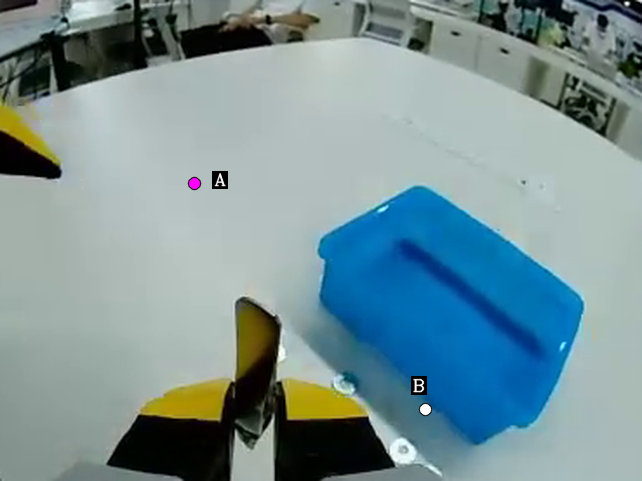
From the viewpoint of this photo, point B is 20.5 centimeters away.
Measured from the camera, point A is 34.3 centimeters away.
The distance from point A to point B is 28.6 centimeters.
